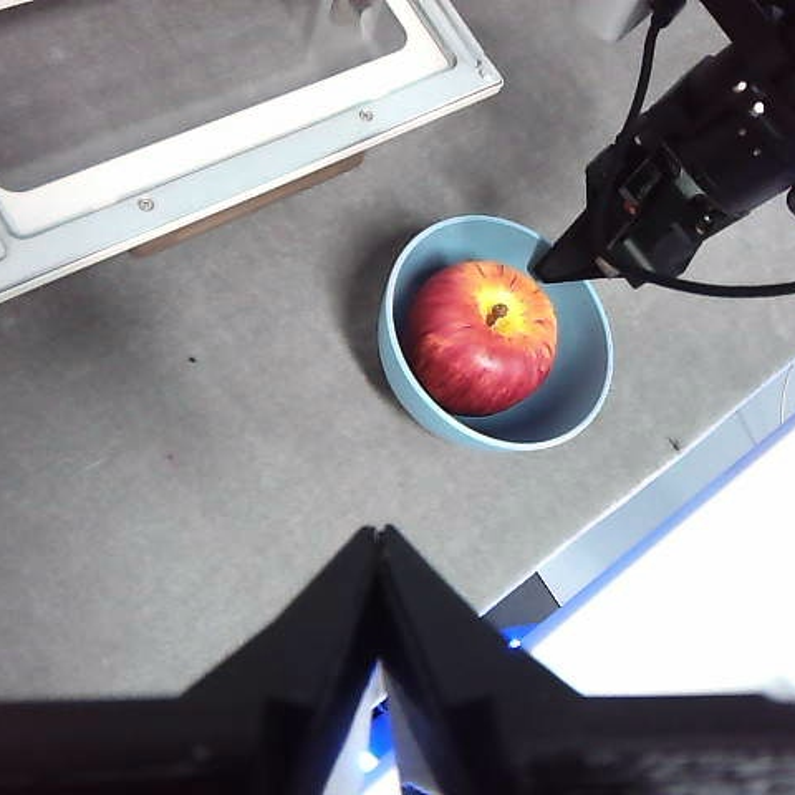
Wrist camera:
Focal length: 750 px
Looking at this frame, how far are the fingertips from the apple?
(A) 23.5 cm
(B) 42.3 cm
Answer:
(A)
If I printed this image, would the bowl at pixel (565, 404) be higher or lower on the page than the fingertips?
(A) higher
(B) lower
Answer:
(A)
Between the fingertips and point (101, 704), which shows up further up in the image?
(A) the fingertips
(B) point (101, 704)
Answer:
(A)
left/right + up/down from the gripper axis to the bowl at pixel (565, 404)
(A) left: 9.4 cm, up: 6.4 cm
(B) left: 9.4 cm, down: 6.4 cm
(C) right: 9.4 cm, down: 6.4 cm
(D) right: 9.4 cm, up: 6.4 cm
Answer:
(C)
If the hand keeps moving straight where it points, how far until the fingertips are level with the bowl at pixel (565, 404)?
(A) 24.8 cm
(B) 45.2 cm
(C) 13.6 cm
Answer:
(A)
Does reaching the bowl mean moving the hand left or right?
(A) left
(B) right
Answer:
(B)
